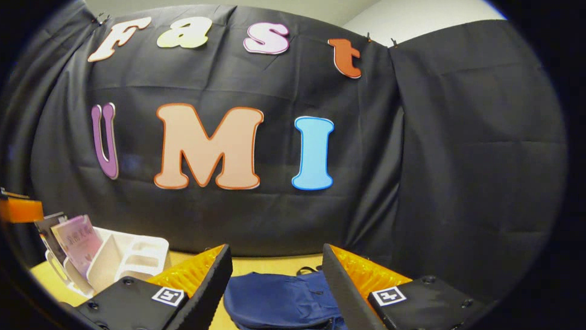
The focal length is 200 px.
Quick one: depth of the schoolbag @ x=280, y=306? Answer in mm.
378
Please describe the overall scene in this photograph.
A black cloth backdrop hangs behind a light-coloured tabletop and bears large colourful letters reading "Fast UMI". On the table are a dark blue fabric item resembling a bag and, to the left, a white plastic holder. Two gripper fingers with yellow-orange inner surfaces and black-and-white square markers extend into the view from the bottom.
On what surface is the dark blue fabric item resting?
It is resting on the tabletop.
Relative to the camera, is the spot at x=442, y=195 nearer than the spot at x=147, y=221?
No.
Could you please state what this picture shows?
The picture shows a gripper's wide-angle view of a table with a few items on it, in front of a black curtain decorated with colourful letters.
